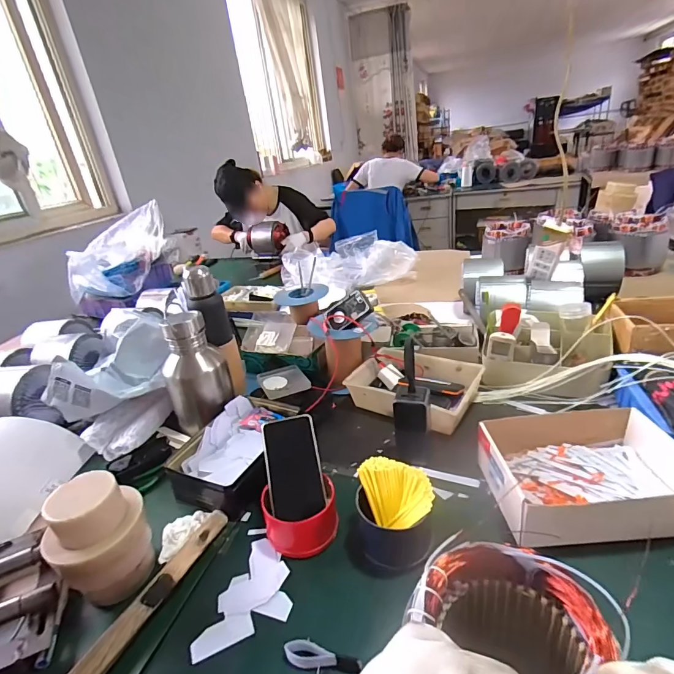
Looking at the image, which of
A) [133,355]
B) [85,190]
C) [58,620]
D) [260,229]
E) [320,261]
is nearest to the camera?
[58,620]

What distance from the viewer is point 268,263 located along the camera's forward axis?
192.6 centimetres

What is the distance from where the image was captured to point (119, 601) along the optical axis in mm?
523

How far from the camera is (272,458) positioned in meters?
0.609

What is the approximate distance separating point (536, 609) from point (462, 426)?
45.4cm

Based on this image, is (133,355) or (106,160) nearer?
(133,355)

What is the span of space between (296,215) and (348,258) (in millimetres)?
574

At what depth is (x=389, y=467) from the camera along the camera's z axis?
55.5 centimetres

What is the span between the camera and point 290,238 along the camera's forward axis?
1879mm

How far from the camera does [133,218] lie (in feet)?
5.133

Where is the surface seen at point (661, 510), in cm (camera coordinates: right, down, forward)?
(39.4, 21.0, 48.9)

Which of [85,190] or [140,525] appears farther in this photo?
[85,190]

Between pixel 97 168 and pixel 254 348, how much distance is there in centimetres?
178.1

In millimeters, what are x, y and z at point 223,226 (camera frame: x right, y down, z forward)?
(-586, -570, 2079)

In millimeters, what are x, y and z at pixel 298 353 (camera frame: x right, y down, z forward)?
(-92, 39, 969)

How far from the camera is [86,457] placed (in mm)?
786

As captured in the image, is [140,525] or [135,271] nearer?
[140,525]

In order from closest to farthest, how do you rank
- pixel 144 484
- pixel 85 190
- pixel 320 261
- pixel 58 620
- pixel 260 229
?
pixel 58 620, pixel 144 484, pixel 320 261, pixel 260 229, pixel 85 190

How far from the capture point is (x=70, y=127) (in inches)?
77.01

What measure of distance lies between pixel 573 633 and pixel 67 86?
8.425ft

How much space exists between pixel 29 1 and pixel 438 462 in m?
2.467

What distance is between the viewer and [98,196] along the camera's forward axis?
7.059 feet

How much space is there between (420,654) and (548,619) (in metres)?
0.137
